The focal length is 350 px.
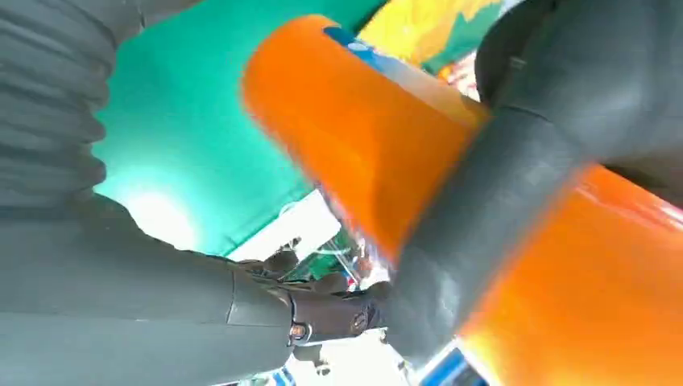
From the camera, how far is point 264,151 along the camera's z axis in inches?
23.03

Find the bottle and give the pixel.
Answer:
[362,129]
